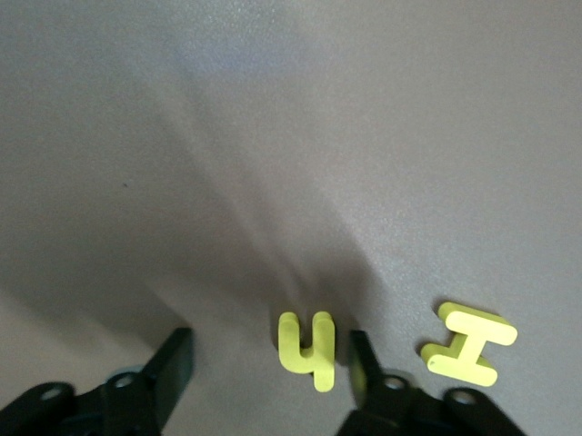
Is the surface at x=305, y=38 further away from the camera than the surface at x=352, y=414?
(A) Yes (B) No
A

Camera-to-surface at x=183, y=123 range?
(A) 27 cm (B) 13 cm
B

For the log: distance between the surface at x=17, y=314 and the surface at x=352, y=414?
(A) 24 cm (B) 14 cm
B

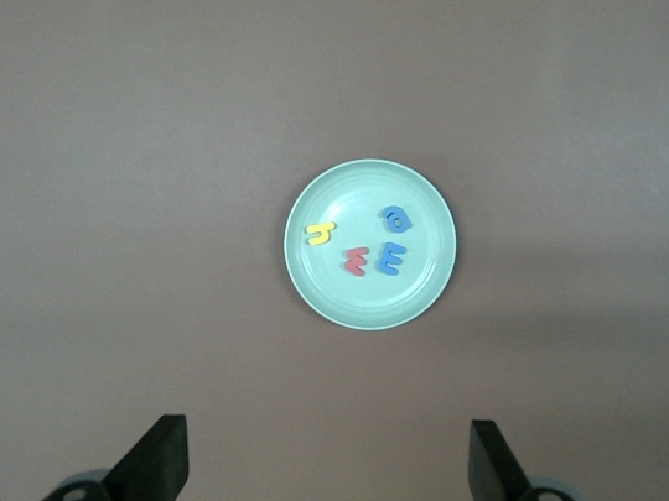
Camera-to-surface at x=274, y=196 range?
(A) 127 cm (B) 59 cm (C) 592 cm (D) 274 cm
B

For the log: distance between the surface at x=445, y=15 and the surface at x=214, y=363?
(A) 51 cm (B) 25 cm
A

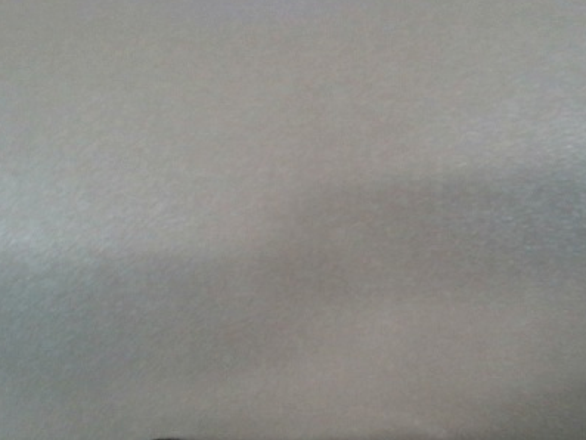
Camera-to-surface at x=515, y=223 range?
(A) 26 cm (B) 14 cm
B

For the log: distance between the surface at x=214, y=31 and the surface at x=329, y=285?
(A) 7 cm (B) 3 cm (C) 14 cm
A

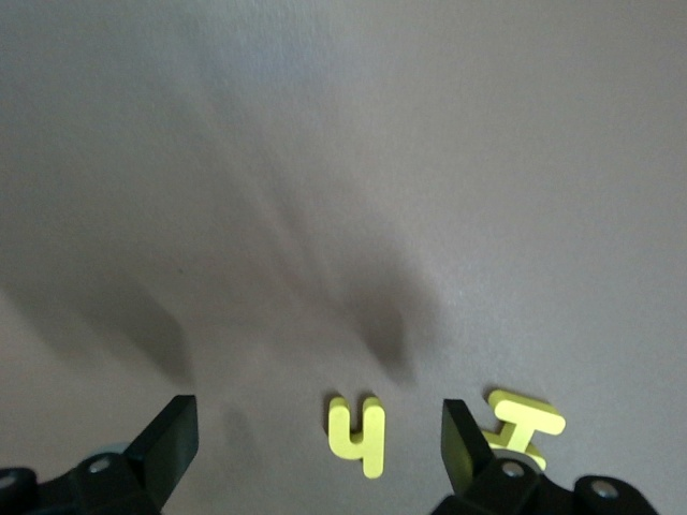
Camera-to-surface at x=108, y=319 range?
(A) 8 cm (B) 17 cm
B

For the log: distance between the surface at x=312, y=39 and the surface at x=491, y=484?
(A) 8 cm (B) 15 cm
B

